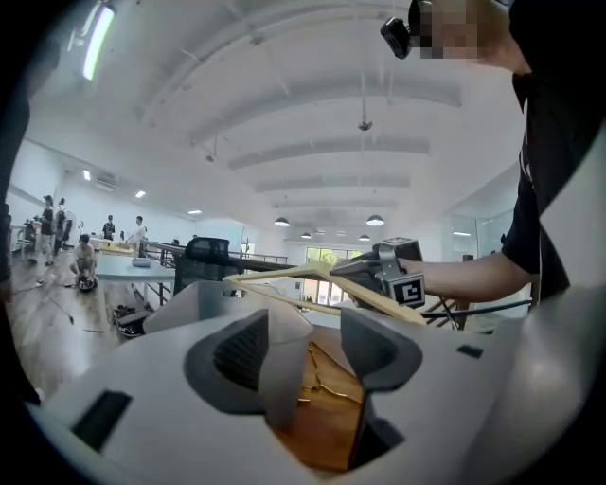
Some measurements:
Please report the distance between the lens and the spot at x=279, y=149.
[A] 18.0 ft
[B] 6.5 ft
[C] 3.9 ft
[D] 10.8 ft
D
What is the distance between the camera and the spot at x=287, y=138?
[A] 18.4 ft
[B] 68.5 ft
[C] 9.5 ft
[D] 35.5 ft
C
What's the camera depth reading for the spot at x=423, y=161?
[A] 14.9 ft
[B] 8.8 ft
B
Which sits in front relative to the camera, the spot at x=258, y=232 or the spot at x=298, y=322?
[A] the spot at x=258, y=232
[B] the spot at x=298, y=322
B
